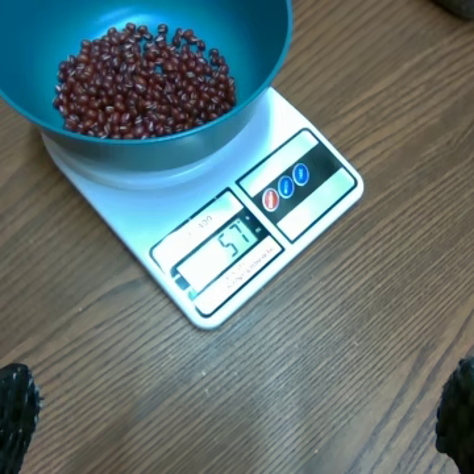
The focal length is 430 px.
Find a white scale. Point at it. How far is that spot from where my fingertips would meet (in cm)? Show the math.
Where the fingertips would meet: at (242, 389), depth ≈ 9.5 cm
White scale: at (213, 219), depth ≈ 27.4 cm
Forward = object depth − fingertip depth = 27.4 − 9.5 = 17.9 cm
Right of the fingertips ≈ -2.0 cm
Down from the fingertips ≈ -4.6 cm
Straight-line distance = √(forward² + right² + down²) = √(17.9² + (-2.0)² + (-4.6)²) = 18.6 cm
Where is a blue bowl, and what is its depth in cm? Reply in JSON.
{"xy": [29, 32], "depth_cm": 25.7}
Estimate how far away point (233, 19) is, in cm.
28.8
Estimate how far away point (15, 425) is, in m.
0.09
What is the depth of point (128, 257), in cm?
28.2
